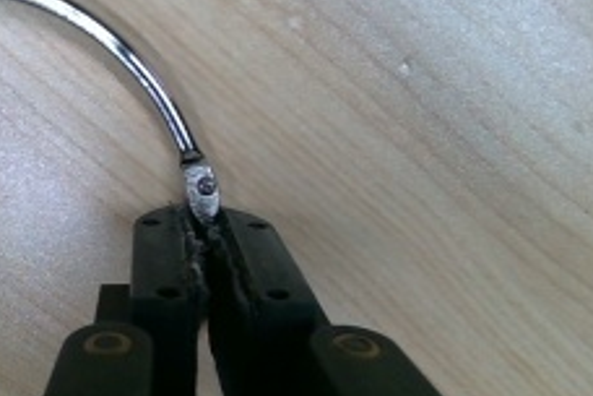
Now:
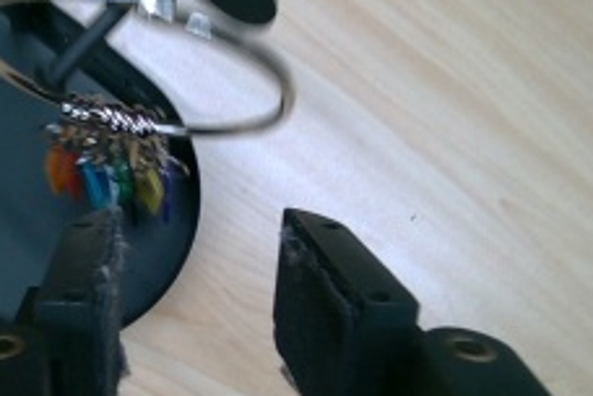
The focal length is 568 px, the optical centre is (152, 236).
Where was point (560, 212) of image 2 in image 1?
out of view
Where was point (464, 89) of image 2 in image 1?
out of view
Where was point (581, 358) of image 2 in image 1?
out of view
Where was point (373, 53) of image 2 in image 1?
out of view
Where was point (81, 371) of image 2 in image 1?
on the gripper
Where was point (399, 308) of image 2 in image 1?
on the gripper
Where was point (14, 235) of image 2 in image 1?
out of view
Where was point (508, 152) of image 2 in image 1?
out of view
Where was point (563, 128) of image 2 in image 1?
out of view
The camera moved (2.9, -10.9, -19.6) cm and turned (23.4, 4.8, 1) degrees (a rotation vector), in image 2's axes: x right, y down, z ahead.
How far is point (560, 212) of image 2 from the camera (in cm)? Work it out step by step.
In image 1: out of view, so can't triangulate
Depth ≈ 32.0 cm
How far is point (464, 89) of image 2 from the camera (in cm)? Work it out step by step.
In image 1: out of view, so can't triangulate
Depth ≈ 32.1 cm
